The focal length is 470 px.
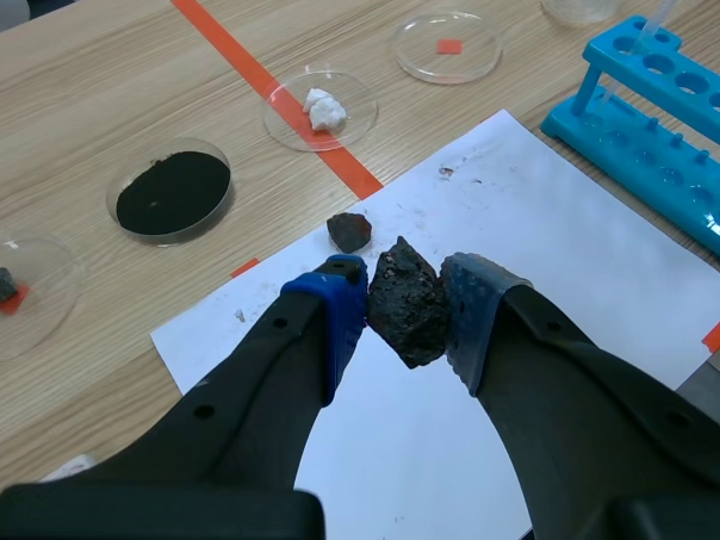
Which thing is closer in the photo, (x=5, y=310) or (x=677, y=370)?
(x=677, y=370)

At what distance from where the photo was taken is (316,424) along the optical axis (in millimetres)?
253

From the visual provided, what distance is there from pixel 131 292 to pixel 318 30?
28.9 centimetres

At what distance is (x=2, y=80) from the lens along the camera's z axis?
41.7 cm

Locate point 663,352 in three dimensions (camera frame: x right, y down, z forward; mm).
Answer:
(173, 47, 263)

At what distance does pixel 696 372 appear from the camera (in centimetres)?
25.8

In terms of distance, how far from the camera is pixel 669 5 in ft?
0.903

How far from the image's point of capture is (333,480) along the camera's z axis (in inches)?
9.37

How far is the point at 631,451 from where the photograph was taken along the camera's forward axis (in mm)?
72

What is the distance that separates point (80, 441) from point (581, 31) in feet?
1.605

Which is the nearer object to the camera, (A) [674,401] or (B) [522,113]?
(A) [674,401]

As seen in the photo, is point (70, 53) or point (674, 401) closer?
point (674, 401)

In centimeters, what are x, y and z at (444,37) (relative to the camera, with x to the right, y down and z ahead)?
(7.4, -20.5, 41.4)

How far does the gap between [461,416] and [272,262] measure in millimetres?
150

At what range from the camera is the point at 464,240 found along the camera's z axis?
30.8 cm

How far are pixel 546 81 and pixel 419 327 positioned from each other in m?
0.330

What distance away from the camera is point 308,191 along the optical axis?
336mm

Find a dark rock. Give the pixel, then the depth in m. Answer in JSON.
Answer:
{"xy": [408, 293], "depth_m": 0.133}
